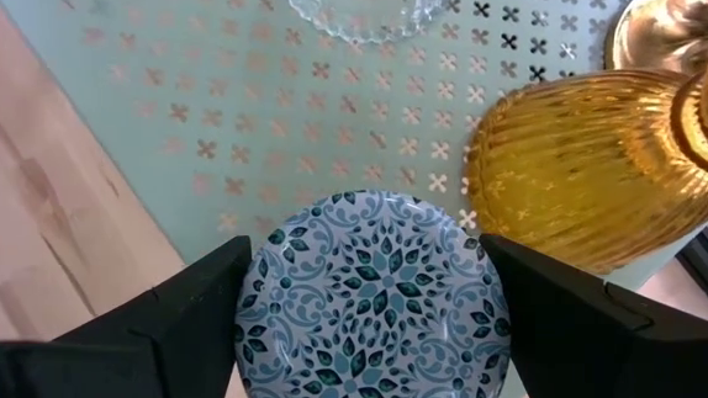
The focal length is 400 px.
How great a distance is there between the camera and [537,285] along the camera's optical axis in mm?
84

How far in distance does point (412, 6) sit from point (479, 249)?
3.73 inches

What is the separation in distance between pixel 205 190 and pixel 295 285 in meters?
0.058

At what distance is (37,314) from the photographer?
0.255 meters

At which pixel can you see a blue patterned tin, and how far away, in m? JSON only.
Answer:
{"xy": [369, 295], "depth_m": 0.089}

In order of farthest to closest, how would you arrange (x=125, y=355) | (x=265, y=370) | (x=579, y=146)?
(x=579, y=146) > (x=265, y=370) > (x=125, y=355)

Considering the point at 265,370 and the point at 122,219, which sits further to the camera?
the point at 122,219

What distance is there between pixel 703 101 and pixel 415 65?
80 millimetres

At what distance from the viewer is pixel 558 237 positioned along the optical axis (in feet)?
0.406

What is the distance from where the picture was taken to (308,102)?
137mm

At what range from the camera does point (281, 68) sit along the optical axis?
0.451ft

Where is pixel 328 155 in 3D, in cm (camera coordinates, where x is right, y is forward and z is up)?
(-0.9, 13.5, 1.5)

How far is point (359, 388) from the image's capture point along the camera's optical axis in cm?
8.5

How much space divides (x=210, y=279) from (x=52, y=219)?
0.843 feet

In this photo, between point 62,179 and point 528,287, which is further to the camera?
point 62,179

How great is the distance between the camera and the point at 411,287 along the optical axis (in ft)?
0.294

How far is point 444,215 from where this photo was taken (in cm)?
9.3

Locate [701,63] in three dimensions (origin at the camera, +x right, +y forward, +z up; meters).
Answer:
(0.122, 0.144, 0.048)
